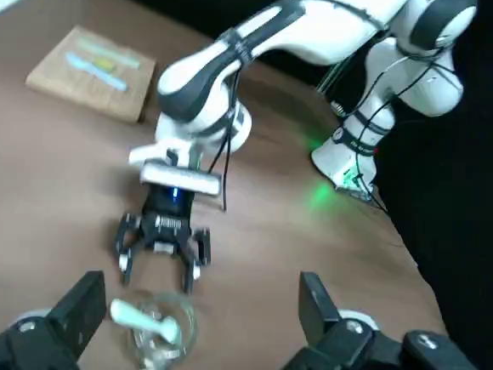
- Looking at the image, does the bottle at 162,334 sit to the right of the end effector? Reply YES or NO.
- NO
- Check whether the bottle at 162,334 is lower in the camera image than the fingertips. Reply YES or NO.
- YES.
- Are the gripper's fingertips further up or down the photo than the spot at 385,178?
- Down.
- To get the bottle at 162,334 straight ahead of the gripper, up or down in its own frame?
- Down.
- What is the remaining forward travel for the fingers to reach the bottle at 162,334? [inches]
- Roughly 8.8 in.
